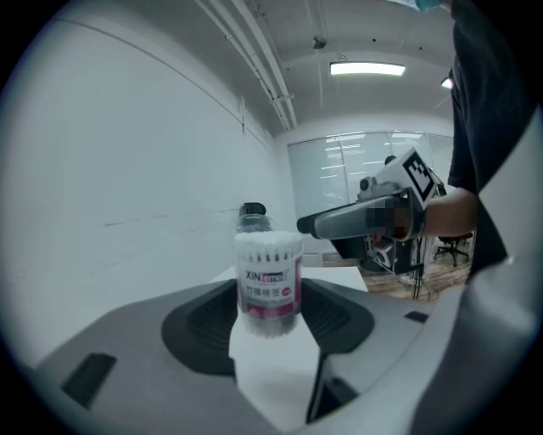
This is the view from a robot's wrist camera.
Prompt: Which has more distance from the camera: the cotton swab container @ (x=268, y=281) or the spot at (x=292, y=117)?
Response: spot at (x=292, y=117)

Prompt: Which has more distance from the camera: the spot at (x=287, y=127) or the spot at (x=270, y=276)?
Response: spot at (x=287, y=127)

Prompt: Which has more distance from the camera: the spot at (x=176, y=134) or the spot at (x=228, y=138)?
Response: spot at (x=228, y=138)

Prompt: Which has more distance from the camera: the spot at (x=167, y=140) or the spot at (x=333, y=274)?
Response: spot at (x=167, y=140)

